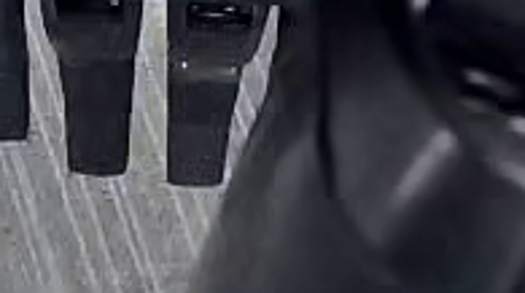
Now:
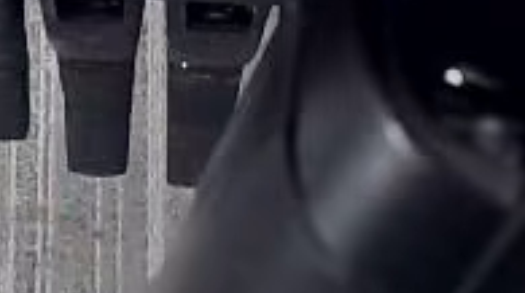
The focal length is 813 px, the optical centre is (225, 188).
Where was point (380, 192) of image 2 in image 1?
moved
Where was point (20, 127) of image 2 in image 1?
on the gripper
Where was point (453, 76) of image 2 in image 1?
on the gripper
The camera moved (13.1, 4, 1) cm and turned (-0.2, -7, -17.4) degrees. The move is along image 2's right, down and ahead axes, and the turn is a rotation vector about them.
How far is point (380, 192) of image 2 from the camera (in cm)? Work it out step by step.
In image 1: it moved, so can't triangulate
Depth: about 5.3 cm
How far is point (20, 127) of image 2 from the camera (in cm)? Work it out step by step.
In image 1: it moves with the camera, so can't triangulate
Depth: about 14.3 cm
